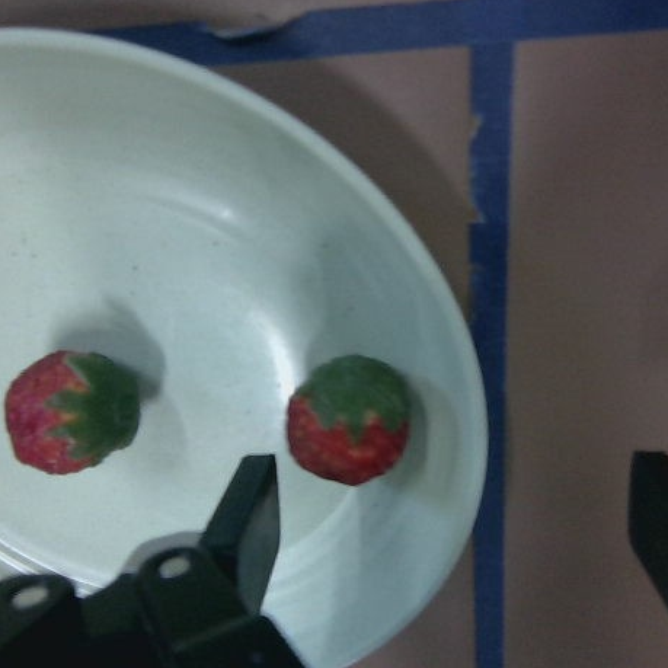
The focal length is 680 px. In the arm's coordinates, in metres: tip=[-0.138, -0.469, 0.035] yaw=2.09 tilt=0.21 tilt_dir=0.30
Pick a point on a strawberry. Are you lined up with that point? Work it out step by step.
Strawberry: pixel (70, 403)
Where the gripper would land: (453, 445)
Gap right in the picture ≈ -0.092 m
Gap up in the picture ≈ 0.017 m
Picture right, in the arm's axes = (cos(yaw), sin(yaw)) = (cos(2.09), sin(2.09)) = (-0.496, 0.868)
Picture up, in the arm's axes = (-sin(yaw), cos(yaw)) = (-0.868, -0.496)
Move = gap right * picture right + gap up * picture up = -0.092 * (-0.496, 0.868) + 0.017 * (-0.868, -0.496) = (0.031, -0.088) m
Goal = tip + move = (-0.138, -0.469) + (0.031, -0.088) = (-0.107, -0.557) m
Distance to move = sqrt(0.031^2 + (-0.088)^2) = 0.093 m
Lined up (within 0.02 m)? 0.093 >= 0.02, so no
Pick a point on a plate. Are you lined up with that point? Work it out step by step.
Plate: pixel (128, 210)
Where the gripper would land: (453, 445)
Gap right in the picture ≈ -0.076 m
Gap up in the picture ≈ 0.060 m
Picture right, in the arm's axes = (cos(yaw), sin(yaw)) = (cos(2.09), sin(2.09)) = (-0.496, 0.868)
Picture up, in the arm's axes = (-sin(yaw), cos(yaw)) = (-0.868, -0.496)
Move = gap right * picture right + gap up * picture up = -0.076 * (-0.496, 0.868) + 0.060 * (-0.868, -0.496) = (-0.014, -0.096) m
Goal = tip + move = (-0.138, -0.469) + (-0.014, -0.096) = (-0.152, -0.565) m
Distance to move = sqrt((-0.014)^2 + (-0.096)^2) = 0.097 m
Lined up (within 0.02 m)? 0.097 >= 0.02, so no
